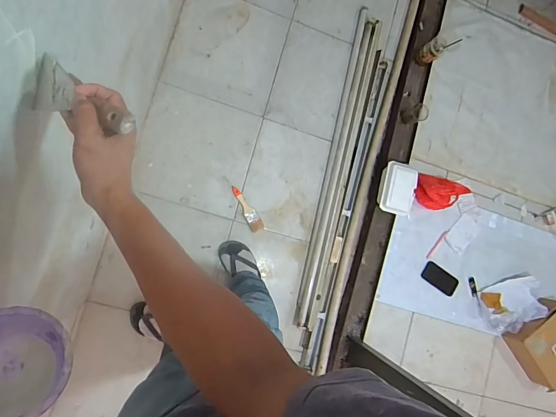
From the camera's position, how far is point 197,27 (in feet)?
4.256

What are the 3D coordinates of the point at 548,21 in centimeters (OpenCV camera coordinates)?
(113.8, -79.0, 165.5)

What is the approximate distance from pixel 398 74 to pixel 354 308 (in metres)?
0.924

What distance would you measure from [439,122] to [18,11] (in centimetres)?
159.7

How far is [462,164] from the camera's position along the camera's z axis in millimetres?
1630

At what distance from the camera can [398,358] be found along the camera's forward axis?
4.873ft

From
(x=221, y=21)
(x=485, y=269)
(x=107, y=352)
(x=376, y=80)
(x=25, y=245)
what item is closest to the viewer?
(x=25, y=245)

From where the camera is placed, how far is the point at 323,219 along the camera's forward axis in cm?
139.5

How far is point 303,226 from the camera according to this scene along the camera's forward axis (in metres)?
1.386

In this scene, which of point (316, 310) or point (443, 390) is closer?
point (316, 310)

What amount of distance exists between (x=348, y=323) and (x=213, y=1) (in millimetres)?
1296

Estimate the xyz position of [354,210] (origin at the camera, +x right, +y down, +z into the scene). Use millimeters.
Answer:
(292, 6, 1440)

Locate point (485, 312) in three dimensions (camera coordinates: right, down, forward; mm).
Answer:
(829, 420, 1558)

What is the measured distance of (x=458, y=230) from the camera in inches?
62.55

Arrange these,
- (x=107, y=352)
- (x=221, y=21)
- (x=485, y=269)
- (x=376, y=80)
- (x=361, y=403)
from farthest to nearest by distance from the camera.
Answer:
1. (x=485, y=269)
2. (x=376, y=80)
3. (x=221, y=21)
4. (x=107, y=352)
5. (x=361, y=403)

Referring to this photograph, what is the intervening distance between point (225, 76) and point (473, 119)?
103.0 cm

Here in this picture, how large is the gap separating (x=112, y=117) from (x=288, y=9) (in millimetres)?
1238

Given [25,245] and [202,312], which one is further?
[25,245]

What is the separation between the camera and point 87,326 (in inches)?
45.54

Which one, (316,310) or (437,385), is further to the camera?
(437,385)

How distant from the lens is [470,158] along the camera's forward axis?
1619 millimetres

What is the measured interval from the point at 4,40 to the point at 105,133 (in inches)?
4.94

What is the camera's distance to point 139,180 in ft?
4.105
